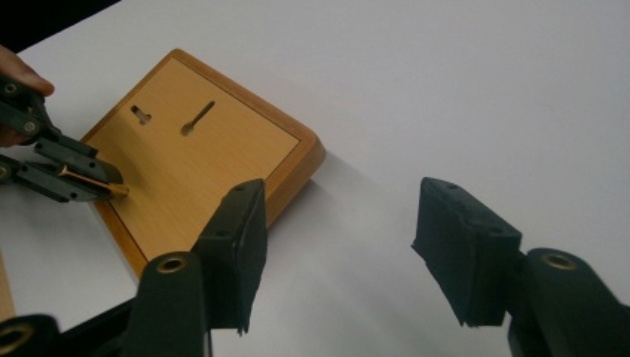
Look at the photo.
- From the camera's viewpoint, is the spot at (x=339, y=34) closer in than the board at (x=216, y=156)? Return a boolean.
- False
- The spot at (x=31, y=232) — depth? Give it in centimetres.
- 23.2 cm
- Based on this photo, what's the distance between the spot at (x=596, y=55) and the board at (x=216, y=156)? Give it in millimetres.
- 278 mm
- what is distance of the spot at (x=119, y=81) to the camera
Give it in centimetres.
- 33.1 cm
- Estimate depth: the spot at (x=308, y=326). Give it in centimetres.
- 15.8 cm
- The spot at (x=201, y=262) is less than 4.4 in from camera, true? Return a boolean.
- True
